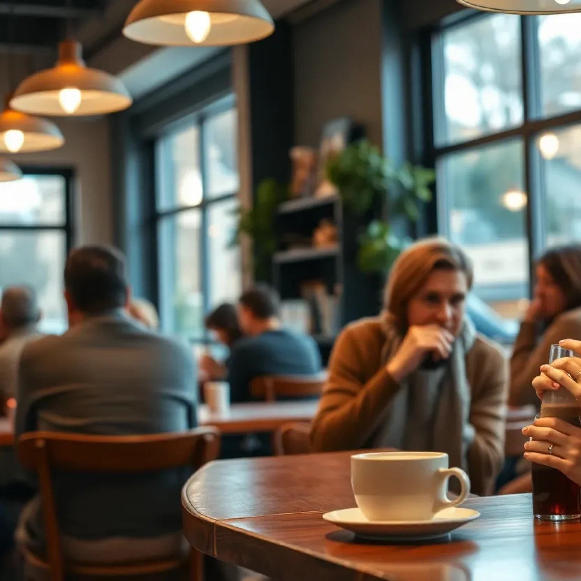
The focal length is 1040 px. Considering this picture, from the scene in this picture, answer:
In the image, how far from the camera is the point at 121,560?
105 inches

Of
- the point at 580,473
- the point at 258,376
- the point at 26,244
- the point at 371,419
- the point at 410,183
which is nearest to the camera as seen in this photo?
the point at 580,473

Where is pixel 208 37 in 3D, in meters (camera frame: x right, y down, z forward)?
(-0.23, -0.70, 2.87)

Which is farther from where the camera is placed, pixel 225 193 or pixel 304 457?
pixel 225 193

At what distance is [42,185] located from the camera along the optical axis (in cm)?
1062

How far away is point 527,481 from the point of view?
229cm

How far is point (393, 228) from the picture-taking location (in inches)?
247

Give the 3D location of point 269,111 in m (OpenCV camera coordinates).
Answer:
(-0.15, -1.30, 7.52)

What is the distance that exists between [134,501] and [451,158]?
406cm

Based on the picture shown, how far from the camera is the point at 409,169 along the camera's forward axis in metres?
6.10

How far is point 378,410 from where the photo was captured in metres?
2.53

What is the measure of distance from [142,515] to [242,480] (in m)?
1.04

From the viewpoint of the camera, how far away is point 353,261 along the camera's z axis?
6367 millimetres

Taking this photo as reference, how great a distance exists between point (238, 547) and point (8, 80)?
963cm

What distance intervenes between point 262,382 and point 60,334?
2107 mm

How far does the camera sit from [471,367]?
2.76m

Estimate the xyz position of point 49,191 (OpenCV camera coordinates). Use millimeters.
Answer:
(-2476, -1020, 10656)

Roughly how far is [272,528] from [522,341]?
350 cm

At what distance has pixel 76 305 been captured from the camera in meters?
2.95

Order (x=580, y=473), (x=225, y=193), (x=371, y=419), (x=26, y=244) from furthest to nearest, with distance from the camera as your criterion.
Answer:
(x=26, y=244), (x=225, y=193), (x=371, y=419), (x=580, y=473)

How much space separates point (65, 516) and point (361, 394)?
0.82 metres

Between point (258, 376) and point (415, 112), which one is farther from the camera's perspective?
point (415, 112)

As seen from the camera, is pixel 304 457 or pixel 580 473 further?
pixel 304 457
